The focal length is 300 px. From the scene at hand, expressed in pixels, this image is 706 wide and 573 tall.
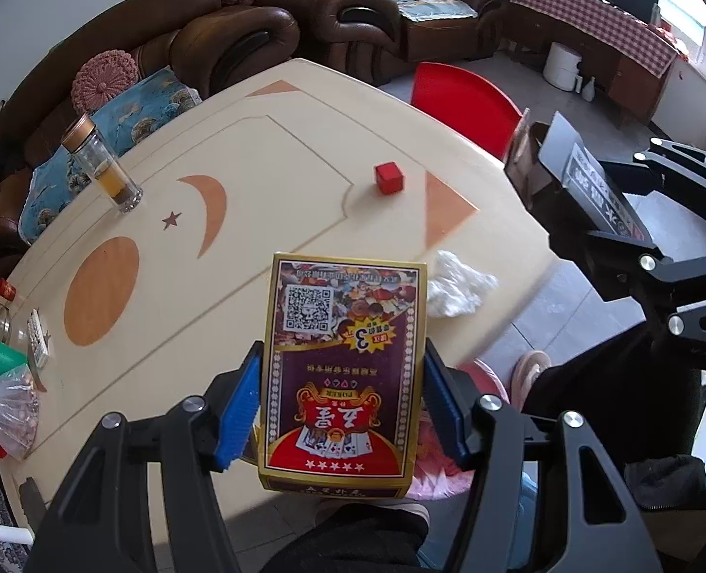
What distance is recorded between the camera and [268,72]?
0.603 m

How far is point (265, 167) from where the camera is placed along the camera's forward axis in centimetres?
42.2

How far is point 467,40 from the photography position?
123.1 cm

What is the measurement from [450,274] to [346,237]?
128mm

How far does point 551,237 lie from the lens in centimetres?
10.8

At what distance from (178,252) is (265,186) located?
158 mm

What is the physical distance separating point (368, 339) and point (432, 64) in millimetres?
693

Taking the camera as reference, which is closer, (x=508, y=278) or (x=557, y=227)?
(x=557, y=227)

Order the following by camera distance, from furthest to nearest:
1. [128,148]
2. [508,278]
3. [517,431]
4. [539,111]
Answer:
[539,111] > [128,148] > [508,278] > [517,431]

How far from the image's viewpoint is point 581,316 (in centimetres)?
72.6

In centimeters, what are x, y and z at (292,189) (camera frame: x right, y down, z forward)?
(-8.4, -13.4, 39.4)

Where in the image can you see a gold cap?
(79, 133)

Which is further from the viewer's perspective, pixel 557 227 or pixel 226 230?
pixel 226 230

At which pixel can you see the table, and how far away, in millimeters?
[271, 179], 408 millimeters

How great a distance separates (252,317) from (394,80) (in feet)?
5.212

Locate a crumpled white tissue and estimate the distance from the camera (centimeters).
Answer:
(456,286), 29.6 centimeters

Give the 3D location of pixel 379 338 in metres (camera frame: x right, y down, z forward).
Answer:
(0.009, 0.019, 0.104)

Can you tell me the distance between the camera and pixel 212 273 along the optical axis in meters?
0.344

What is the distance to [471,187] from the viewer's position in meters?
0.371

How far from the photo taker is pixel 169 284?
34.4cm

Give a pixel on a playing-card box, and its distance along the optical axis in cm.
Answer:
(342,373), 10.2 cm

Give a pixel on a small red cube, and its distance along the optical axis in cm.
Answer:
[389, 179], 34.9 cm
